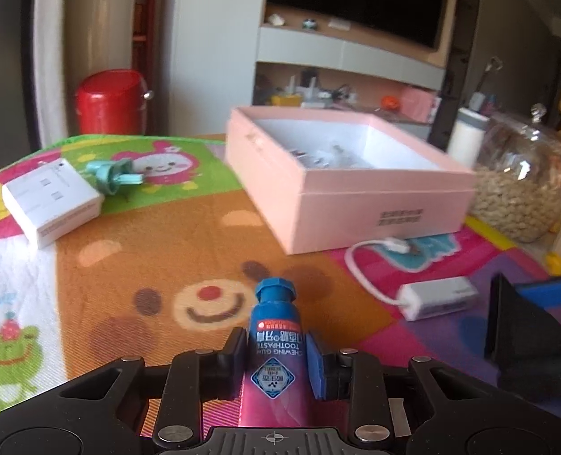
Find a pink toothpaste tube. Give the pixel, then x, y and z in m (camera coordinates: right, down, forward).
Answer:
(276, 363), at (-0.002, 0.054, 0.125)

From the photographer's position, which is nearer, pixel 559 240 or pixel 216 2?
pixel 559 240

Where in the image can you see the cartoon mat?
(165, 269)

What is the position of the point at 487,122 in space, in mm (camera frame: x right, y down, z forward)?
(408, -217, 550)

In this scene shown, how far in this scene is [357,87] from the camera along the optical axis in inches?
93.21

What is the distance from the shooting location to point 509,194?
1.865 feet

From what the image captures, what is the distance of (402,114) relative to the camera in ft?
8.45

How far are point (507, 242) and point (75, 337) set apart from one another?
16.93 inches

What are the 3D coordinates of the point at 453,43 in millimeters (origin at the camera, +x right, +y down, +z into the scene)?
(1504, -1643, 2317)

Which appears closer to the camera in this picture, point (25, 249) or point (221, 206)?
point (25, 249)

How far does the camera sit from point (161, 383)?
0.08m

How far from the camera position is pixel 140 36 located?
4.766 ft

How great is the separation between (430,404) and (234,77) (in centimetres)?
175.9

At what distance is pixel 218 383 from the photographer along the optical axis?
0.09 meters

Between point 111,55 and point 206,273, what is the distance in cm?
134.8

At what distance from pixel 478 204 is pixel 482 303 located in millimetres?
500

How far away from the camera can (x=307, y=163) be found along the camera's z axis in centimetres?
40.4

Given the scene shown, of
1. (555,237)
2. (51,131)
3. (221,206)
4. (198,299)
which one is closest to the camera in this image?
(198,299)

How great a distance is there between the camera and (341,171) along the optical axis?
228 millimetres
